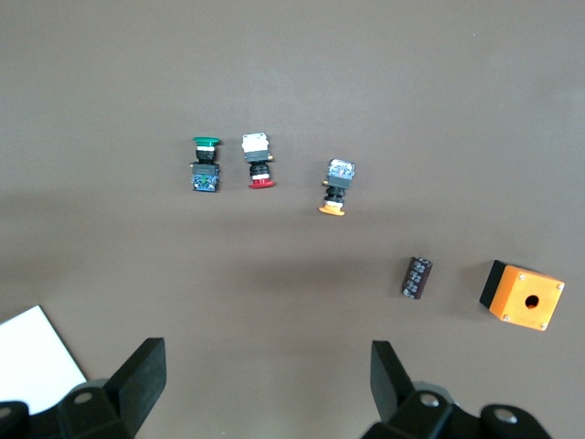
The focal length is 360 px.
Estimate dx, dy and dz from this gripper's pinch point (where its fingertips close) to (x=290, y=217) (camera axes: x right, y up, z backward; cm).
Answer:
(0.4, 6.5, -39.0)

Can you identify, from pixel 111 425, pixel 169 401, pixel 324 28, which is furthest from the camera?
pixel 169 401

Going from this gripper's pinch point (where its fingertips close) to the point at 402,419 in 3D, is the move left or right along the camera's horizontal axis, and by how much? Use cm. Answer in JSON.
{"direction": "right", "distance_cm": 4.1}

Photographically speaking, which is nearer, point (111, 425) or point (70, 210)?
point (111, 425)

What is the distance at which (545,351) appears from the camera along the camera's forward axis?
1.947 feet

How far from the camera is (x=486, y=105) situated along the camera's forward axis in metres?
0.52

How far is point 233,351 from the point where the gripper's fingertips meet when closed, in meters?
0.47

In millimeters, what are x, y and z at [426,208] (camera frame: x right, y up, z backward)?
(205, 20, -549)

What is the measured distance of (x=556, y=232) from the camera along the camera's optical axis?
1.821 feet

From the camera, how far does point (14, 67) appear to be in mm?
515

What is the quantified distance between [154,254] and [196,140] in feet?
0.66

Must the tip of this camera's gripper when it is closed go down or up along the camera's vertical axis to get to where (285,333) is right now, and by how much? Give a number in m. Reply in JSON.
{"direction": "down", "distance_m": 0.128}

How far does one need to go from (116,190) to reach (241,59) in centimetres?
27.7

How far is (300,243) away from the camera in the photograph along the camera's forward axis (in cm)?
56.2

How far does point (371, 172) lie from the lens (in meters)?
0.54

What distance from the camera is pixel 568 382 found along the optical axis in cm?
60.4

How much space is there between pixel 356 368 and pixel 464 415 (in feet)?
1.76

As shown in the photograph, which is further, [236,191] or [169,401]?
[169,401]

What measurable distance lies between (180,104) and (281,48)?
17.0cm

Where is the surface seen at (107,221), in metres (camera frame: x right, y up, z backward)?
(-0.297, -0.001, -0.557)

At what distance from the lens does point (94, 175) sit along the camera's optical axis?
21.41 inches

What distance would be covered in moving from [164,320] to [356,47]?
1.720 ft

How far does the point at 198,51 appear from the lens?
20.04 inches

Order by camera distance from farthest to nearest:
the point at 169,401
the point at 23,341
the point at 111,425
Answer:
the point at 169,401
the point at 23,341
the point at 111,425

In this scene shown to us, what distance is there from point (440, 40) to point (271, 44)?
24.2 cm

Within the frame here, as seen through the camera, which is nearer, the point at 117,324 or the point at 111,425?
the point at 111,425

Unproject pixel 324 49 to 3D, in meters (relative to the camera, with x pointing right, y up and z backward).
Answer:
(0.042, 0.246, -0.507)
